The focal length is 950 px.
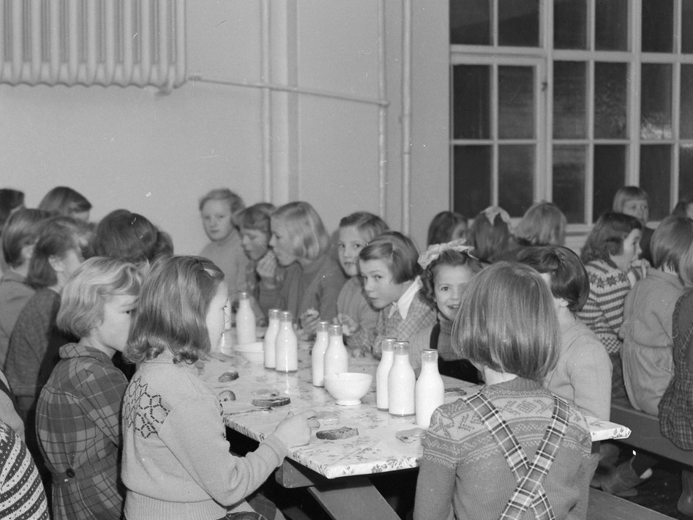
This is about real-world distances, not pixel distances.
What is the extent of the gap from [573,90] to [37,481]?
19.7 feet

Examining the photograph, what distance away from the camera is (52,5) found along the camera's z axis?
5.87 m

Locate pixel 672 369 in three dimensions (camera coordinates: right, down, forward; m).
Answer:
(1.33, 0.45, 3.91)

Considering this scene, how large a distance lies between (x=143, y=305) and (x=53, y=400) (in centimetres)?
50

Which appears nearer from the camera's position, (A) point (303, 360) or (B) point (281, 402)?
(B) point (281, 402)

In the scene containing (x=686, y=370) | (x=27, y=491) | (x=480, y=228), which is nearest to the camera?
(x=27, y=491)

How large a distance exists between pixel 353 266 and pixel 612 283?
1262mm

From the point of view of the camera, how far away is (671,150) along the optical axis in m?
7.63

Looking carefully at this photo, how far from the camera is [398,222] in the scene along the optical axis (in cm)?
673

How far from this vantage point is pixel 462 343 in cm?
209

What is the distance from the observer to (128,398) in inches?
94.1

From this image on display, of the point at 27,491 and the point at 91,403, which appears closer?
the point at 27,491

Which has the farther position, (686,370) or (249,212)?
(249,212)

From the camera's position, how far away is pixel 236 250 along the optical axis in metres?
5.79

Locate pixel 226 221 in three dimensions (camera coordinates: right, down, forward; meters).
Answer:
(-0.74, -0.24, 5.79)

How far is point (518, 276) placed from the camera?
205cm

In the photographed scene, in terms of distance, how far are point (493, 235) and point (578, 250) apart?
6.99 ft

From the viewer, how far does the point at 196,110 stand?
6410 millimetres

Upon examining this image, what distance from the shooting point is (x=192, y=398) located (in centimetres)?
227

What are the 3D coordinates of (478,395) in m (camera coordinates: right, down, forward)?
(0.28, 0.29, 2.01)

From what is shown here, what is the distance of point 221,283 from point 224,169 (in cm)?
417

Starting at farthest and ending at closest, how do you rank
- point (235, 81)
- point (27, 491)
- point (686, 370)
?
point (235, 81), point (686, 370), point (27, 491)

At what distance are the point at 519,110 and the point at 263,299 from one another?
2.90m
